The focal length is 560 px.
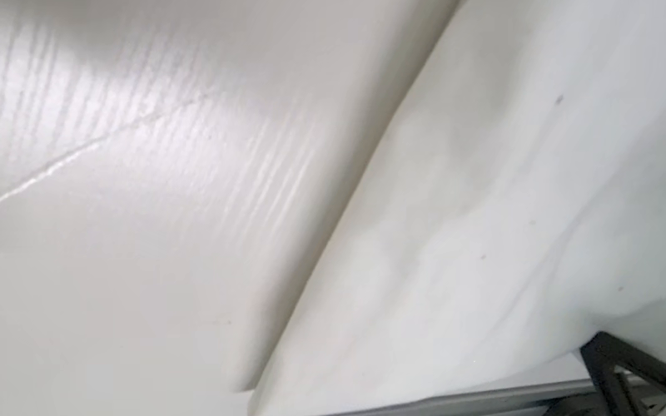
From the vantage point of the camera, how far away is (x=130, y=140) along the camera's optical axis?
0.394 ft

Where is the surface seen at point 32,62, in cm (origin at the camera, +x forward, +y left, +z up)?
(9.8, 5.8, 2.7)

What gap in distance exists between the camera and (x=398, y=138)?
0.562ft

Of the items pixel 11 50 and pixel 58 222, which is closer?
pixel 11 50

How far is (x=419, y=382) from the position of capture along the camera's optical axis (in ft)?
0.931

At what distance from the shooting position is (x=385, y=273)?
20.9 centimetres

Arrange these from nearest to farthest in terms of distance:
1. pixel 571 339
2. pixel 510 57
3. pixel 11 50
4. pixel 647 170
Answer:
pixel 11 50 < pixel 510 57 < pixel 647 170 < pixel 571 339

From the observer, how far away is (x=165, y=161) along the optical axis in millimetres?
129

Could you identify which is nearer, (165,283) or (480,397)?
(165,283)

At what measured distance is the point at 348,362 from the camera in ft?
0.773

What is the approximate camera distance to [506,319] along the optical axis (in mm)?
287

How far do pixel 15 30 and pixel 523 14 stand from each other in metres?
0.131

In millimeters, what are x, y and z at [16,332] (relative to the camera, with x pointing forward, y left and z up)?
(132, 83, -31)

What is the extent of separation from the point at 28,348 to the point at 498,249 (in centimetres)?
17.7

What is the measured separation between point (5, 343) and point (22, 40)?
79mm

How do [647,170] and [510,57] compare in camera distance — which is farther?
[647,170]

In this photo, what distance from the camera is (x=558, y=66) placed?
0.190 meters

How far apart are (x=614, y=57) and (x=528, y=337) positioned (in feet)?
0.505

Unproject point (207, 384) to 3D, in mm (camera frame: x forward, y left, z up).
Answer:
(193, 45, -59)

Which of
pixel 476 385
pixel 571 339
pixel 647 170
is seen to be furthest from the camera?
pixel 571 339

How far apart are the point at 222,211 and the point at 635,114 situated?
160 mm

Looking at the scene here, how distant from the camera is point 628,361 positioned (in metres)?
0.333

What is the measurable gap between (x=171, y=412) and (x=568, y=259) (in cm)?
18.6
